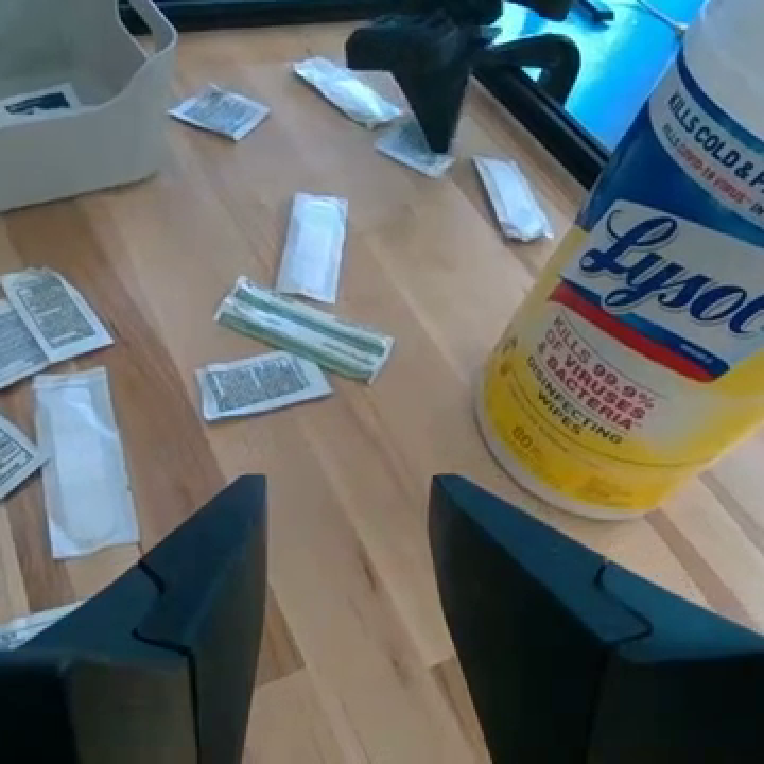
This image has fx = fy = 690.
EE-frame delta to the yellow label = right by 4.3 inches, up by 0.4 inches and forward by 4.7 inches
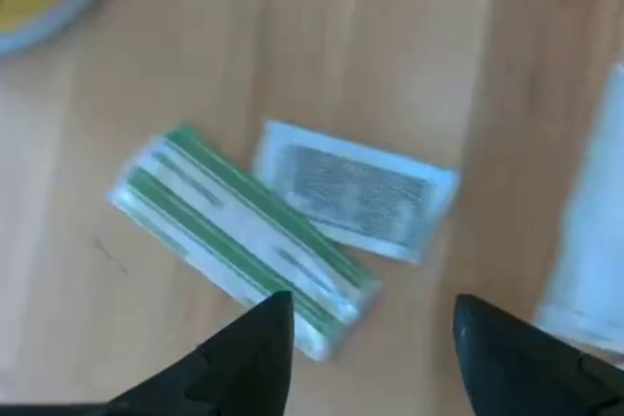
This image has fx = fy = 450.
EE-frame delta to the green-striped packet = left by 1.7 inches, up by 0.2 inches and forward by 1.7 inches
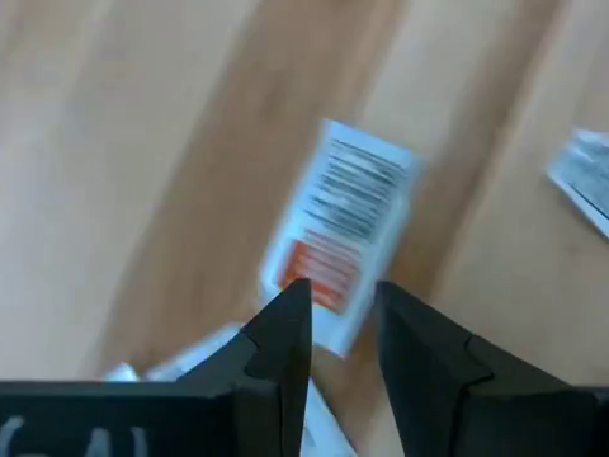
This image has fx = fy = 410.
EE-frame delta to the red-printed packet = left by 0.1 inches, up by 0.5 inches and forward by 0.7 inches
